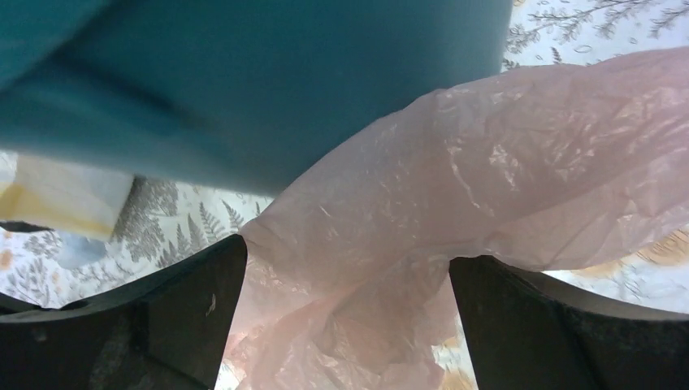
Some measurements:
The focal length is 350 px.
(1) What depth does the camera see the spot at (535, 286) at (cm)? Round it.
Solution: 9
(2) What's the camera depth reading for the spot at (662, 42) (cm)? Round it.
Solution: 24
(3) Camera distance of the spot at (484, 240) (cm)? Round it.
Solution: 14
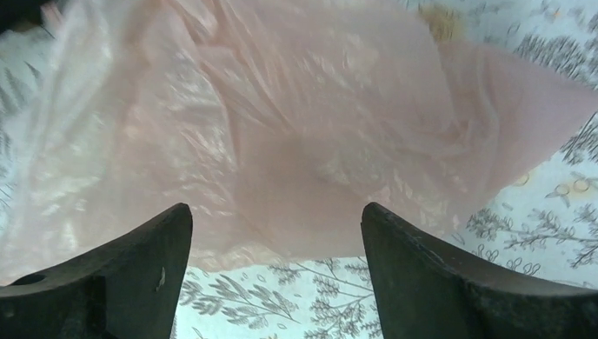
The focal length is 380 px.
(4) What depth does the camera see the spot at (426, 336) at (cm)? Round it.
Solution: 9
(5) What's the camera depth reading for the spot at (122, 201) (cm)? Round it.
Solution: 31
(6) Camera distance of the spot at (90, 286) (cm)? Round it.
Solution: 7
